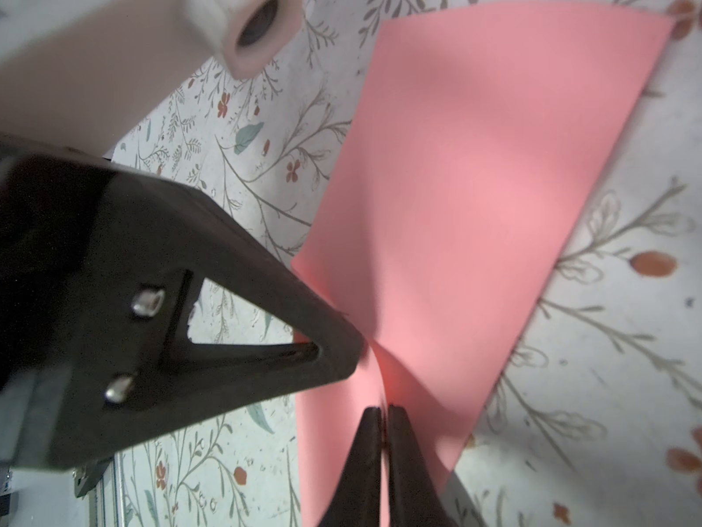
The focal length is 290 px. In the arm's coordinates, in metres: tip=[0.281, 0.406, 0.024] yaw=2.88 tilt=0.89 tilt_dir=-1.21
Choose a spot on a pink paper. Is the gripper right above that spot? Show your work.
Pink paper: at (500, 94)
Going straight down, the gripper lands at: (394, 419)
Gap right in the picture ≈ 0.044 m
Gap up in the picture ≈ 0.094 m
Picture right, in the arm's axes = (cos(yaw), sin(yaw)) = (cos(2.88), sin(2.88)) = (-0.966, 0.259)
Picture up, in the arm's axes = (-sin(yaw), cos(yaw)) = (-0.259, -0.966)
Move = gap right × picture right + gap up × picture up = 0.044 × (-0.966, 0.259) + 0.094 × (-0.259, -0.966) = (-0.067, -0.079) m
Target = tip + move = (0.281, 0.406) + (-0.067, -0.079) = (0.214, 0.327) m
Distance to move = √((-0.067)² + (-0.079)²) = 0.104 m
Lined up (within 0.02 m)? 0.104 ≥ 0.02, so no
